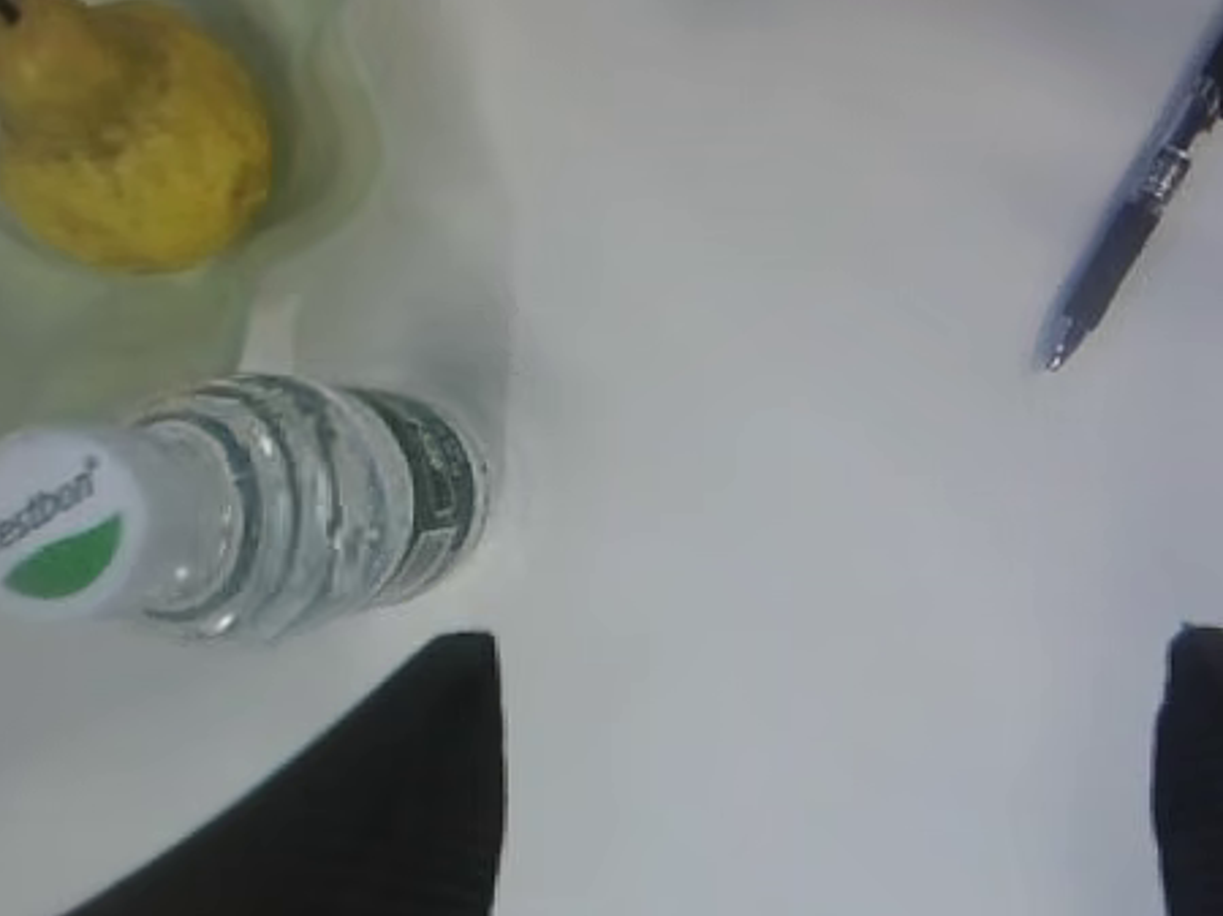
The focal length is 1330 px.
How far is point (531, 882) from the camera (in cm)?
38.8
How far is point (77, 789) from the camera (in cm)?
39.4
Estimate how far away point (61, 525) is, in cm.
21.9
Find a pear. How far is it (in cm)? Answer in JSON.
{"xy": [137, 139], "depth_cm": 34.3}
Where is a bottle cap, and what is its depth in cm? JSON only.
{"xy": [58, 501], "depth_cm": 21.9}
